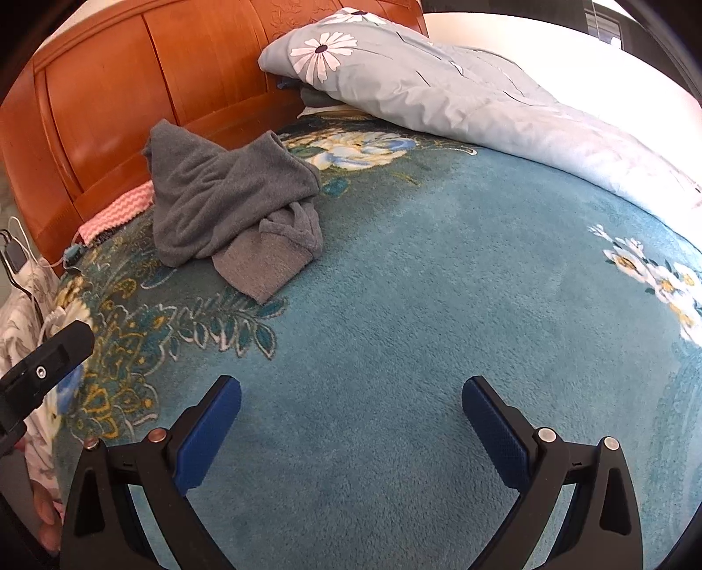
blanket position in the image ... (416, 284)
